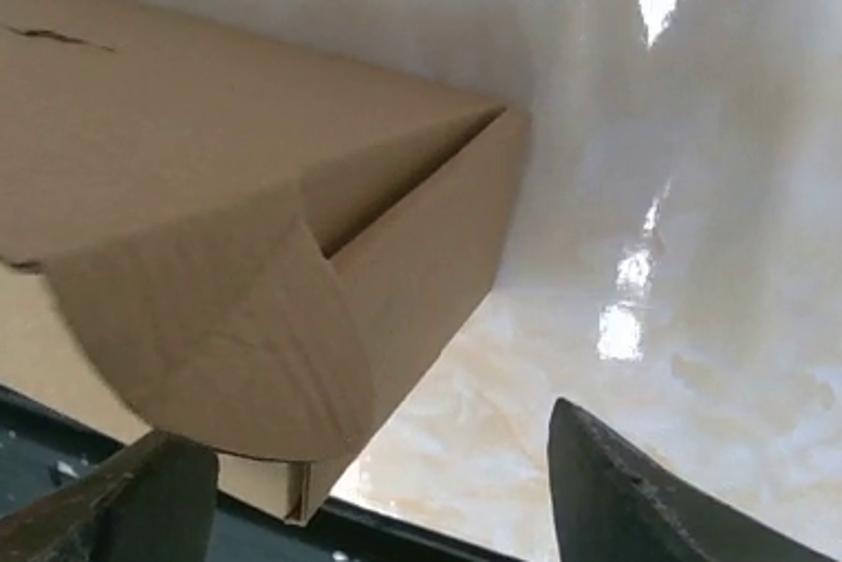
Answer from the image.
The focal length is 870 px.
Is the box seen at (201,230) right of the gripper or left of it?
Left
